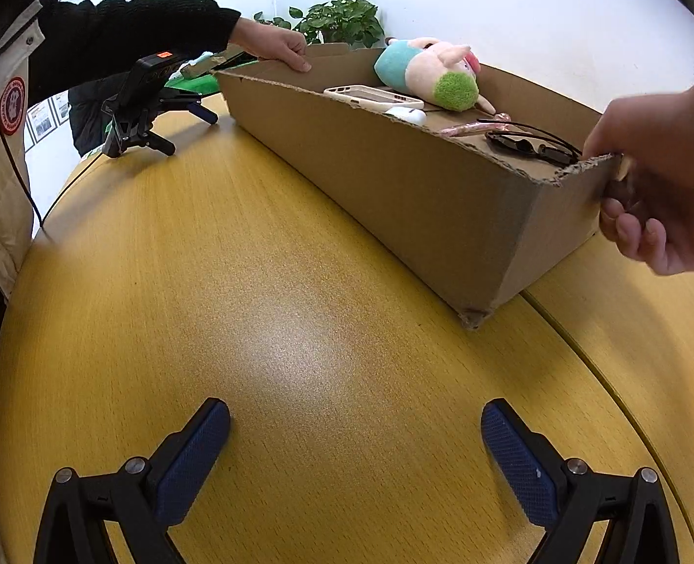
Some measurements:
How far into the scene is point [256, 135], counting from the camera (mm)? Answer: Its depth is about 308 millimetres.
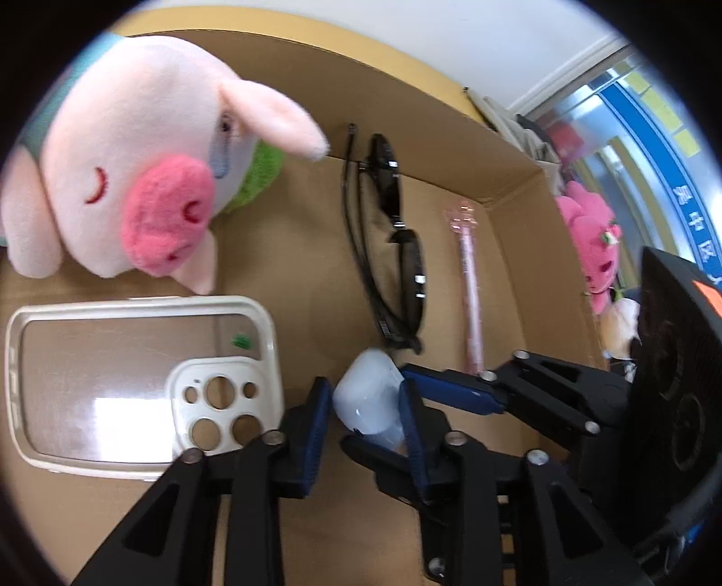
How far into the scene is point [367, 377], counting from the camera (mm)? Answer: Its depth is about 118 millimetres.
